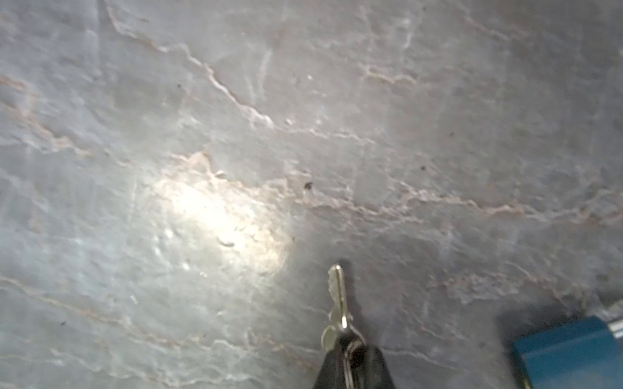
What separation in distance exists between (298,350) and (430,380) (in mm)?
42

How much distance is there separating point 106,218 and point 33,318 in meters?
0.04

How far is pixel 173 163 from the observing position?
0.10 meters

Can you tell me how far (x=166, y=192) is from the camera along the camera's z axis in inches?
3.84

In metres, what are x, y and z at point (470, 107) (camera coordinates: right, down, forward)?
(0.042, -0.021, 0.078)

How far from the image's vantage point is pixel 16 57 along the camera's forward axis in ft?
0.32

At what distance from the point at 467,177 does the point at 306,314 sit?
0.197 feet

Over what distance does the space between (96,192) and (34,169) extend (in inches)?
0.72

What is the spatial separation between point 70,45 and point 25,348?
0.09 meters

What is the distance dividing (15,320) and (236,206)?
0.08 metres

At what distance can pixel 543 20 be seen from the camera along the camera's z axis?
0.07 metres

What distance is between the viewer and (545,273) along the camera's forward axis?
0.08m

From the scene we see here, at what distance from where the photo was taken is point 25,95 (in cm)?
9.9

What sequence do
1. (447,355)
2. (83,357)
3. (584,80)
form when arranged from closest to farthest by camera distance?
(584,80) < (447,355) < (83,357)

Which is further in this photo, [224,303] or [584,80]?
[224,303]

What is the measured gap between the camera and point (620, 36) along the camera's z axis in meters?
0.07

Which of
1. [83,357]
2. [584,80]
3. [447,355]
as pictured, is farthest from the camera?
[83,357]

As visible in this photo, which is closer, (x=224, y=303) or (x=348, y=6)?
(x=348, y=6)

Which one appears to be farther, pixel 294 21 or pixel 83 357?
pixel 83 357

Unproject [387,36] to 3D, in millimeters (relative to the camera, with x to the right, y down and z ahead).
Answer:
(20, -38, 79)

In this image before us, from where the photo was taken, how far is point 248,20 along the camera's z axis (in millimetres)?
84

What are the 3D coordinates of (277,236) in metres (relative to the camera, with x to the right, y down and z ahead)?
(-0.009, 0.011, 0.094)

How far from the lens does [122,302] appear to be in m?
0.11
